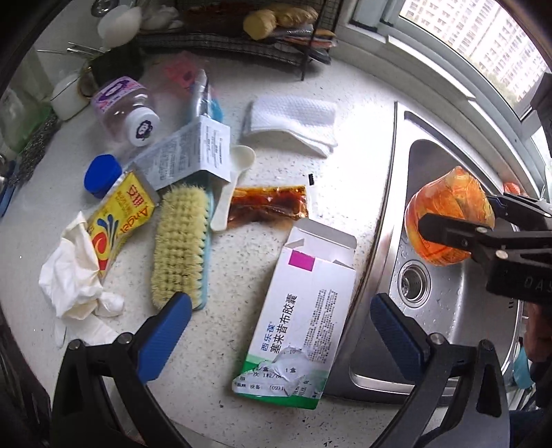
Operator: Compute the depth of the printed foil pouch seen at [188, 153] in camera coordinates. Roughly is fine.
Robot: 6 in
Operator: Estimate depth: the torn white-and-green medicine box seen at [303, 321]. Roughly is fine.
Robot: 5 in
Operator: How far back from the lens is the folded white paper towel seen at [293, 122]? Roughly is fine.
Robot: 8 in
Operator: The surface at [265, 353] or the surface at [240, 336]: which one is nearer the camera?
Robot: The surface at [265, 353]
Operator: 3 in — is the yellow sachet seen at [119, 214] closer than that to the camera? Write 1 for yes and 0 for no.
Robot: 0
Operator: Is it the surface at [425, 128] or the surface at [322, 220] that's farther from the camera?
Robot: The surface at [425, 128]
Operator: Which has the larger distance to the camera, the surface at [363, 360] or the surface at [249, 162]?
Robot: The surface at [249, 162]
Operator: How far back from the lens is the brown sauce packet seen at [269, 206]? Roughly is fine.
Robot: 7 in
